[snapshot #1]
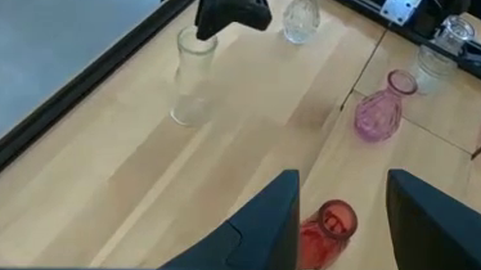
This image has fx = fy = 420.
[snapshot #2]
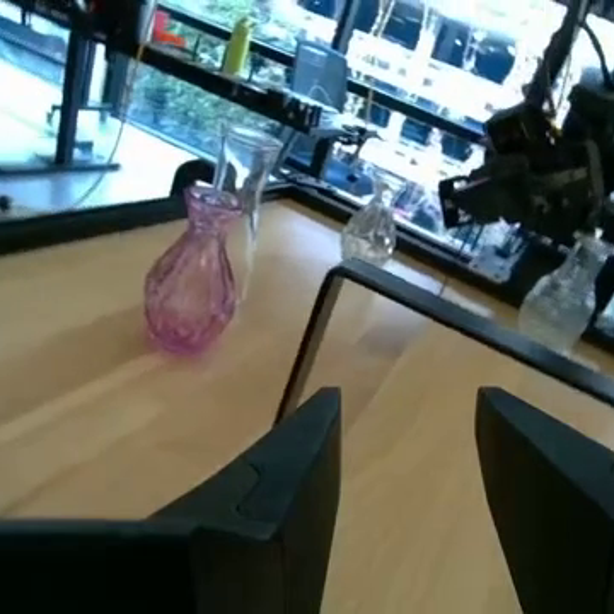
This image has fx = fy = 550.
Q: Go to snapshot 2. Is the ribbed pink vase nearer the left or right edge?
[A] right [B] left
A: B
